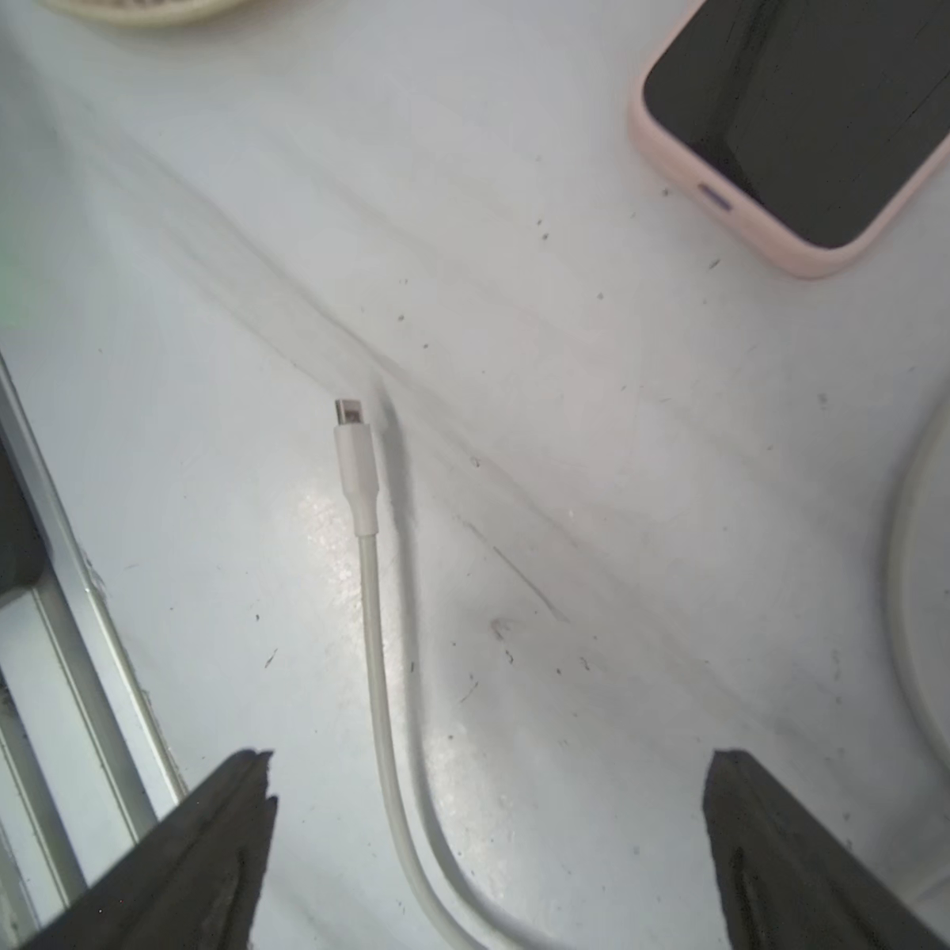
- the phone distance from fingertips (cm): 17.3
